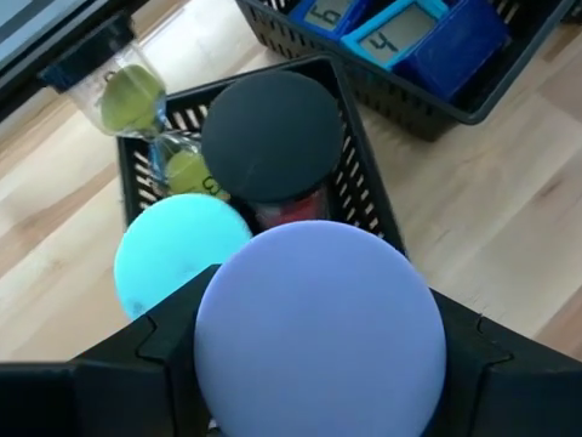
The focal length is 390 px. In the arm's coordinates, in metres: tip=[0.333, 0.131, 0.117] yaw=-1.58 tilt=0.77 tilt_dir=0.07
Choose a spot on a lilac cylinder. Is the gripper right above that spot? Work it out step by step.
Lilac cylinder: at (319, 327)
Going straight down, the gripper lands at: (298, 290)
Gap right in the image ≈ 0.003 m
Gap up in the image ≈ -0.016 m
Image right, in the arm's axes = (cos(yaw), sin(yaw)) = (cos(-1.58), sin(-1.58)) = (-0.009, -1.000)
Image up, in the arm's axes = (-sin(yaw), cos(yaw)) = (1.000, -0.009)
Move = gap right × image right + gap up × image up = 0.003 × (-0.009, -1.000) + (-0.016) × (1.000, -0.009) = (-0.016, -0.003) m
Goal = tip + move = (0.333, 0.131) + (-0.016, -0.003) = (0.317, 0.128) m
Distance to move = √((-0.016)² + (-0.003)²) = 0.016 m
Lined up (within 0.02 m)? 0.016 < 0.02, so yes
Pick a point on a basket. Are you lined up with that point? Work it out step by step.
Basket: at (369, 182)
Going straight down, the gripper lands at: (298, 290)
Gap right in the image ≈ 0.033 m
Gap up in the image ≈ 0.058 m
Image right, in the arm's axes = (cos(yaw), sin(yaw)) = (cos(-1.58), sin(-1.58)) = (-0.009, -1.000)
Image up, in the arm's axes = (-sin(yaw), cos(yaw)) = (1.000, -0.009)
Move = gap right × image right + gap up × image up = 0.033 × (-0.009, -1.000) + 0.058 × (1.000, -0.009) = (0.058, -0.034) m
Goal = tip + move = (0.333, 0.131) + (0.058, -0.034) = (0.391, 0.097) m
Distance to move = √(0.058² + (-0.034)²) = 0.067 m
Lined up (within 0.02 m)? 0.067 ≥ 0.02, so no
